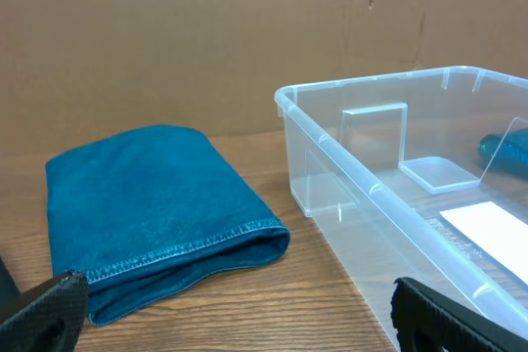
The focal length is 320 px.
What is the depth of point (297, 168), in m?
0.37
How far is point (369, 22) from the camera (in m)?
0.54
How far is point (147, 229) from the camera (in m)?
0.29
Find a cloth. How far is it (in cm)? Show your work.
Position in the image: (160, 220)
Opposite edges: (51, 251), (241, 179)
Span in the image = √((241 - 51)² + (251 - 179)²) = 203 px
Real span ≈ 20.6 cm
Depth = focal length · real span / span in the image = 320 · 20.6 / 203 = 32.5 cm
